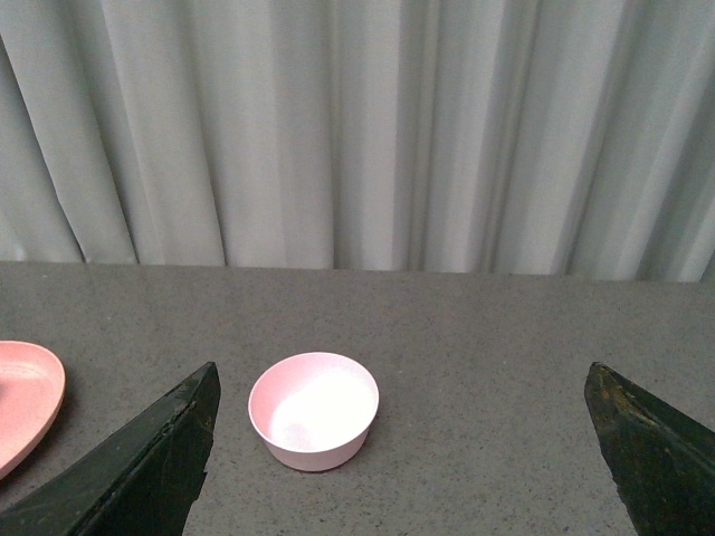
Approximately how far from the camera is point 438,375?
1.674 feet

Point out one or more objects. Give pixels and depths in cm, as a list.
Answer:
- bowl (315, 409): 46.3 cm

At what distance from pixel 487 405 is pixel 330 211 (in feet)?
1.192

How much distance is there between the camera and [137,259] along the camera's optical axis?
2.397 feet

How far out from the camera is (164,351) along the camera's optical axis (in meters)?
0.546

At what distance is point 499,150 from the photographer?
0.651m

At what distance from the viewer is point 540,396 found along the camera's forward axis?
1.581ft

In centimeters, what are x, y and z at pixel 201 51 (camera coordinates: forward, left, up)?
(56.7, 20.1, 28.5)

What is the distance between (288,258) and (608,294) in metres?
0.491

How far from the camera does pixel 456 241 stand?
28.00 inches

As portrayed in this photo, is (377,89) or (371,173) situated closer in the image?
(377,89)

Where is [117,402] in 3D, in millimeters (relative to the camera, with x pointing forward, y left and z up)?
(473, 257, -138)

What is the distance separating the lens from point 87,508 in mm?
60

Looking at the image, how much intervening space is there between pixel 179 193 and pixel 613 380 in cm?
64.8

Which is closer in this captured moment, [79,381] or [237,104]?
[79,381]

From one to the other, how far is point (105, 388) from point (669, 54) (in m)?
0.795

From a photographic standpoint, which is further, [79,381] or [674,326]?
[674,326]

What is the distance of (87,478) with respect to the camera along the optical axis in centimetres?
6.5
